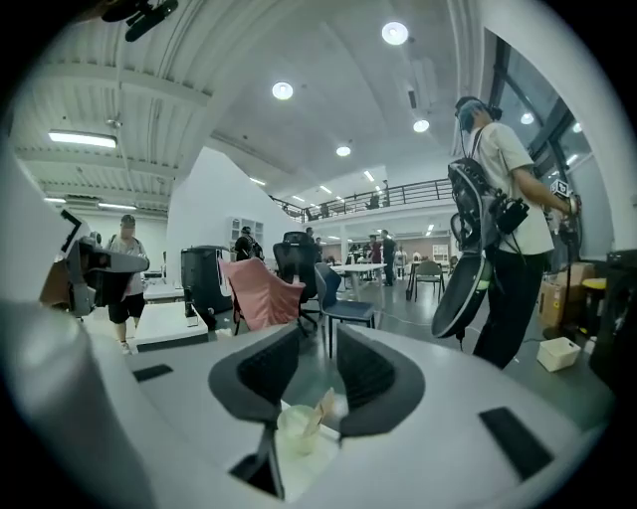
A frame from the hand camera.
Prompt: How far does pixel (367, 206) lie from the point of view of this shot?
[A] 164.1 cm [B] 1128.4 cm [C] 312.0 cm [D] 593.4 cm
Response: D

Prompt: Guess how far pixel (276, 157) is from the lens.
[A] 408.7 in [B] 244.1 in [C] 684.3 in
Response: B

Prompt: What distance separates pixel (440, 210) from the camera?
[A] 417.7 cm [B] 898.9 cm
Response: A

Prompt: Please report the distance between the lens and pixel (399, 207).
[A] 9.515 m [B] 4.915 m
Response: B

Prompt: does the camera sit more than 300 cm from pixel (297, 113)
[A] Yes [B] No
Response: A

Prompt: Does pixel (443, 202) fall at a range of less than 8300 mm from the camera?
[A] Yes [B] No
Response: A

